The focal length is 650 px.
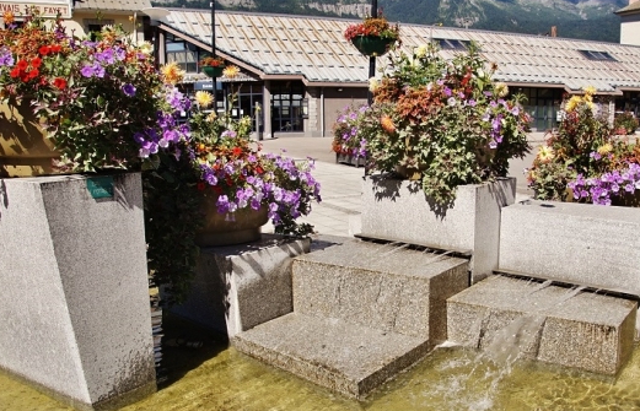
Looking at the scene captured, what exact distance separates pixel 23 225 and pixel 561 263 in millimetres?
3890

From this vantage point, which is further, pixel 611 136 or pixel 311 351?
pixel 611 136

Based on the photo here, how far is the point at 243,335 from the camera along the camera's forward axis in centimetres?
490

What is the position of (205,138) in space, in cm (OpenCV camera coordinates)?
(-88, -52, 514)

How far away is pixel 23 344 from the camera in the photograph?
4297 mm

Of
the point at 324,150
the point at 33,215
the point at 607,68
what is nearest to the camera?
the point at 33,215

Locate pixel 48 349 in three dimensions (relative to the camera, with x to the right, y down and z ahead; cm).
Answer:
(-166, 88, 410)

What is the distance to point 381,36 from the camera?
917 centimetres

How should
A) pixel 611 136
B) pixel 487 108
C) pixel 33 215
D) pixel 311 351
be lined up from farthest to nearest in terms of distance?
pixel 611 136 > pixel 487 108 > pixel 311 351 > pixel 33 215

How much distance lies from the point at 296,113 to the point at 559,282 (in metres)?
30.9

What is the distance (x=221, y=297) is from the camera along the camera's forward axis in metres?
5.05

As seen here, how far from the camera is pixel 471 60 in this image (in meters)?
5.70

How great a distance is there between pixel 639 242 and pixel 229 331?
10.4ft

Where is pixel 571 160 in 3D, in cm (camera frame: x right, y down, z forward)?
(251, -45, 637)

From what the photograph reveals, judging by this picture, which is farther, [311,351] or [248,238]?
[248,238]

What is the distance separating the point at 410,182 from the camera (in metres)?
5.64

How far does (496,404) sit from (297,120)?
32.2 meters

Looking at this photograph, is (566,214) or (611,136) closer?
(566,214)

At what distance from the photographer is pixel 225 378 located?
4.47 meters

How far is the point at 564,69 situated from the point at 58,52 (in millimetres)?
40770

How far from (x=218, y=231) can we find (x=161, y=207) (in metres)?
0.67

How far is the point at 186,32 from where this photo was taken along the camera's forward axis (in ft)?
111

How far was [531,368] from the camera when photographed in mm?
4396
